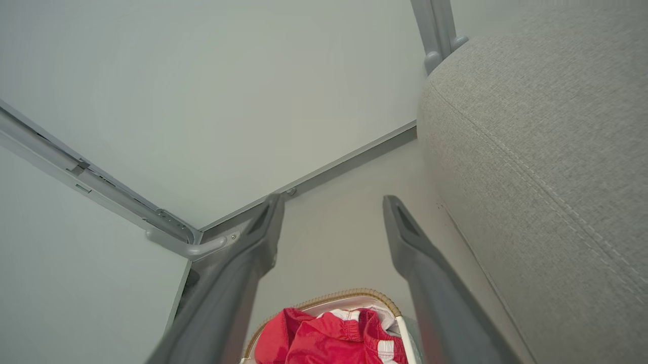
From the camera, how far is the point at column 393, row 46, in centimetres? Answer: 58.8 centimetres, roughly.
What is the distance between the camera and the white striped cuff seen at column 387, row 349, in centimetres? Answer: 34.0 centimetres from the camera.
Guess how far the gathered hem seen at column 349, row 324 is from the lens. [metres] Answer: Close to 0.393 metres.
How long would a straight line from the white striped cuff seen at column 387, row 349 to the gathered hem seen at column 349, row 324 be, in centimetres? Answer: Straight line: 7.2 centimetres.
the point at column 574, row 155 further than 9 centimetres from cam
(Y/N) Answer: Y
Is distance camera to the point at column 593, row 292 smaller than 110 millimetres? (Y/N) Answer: N
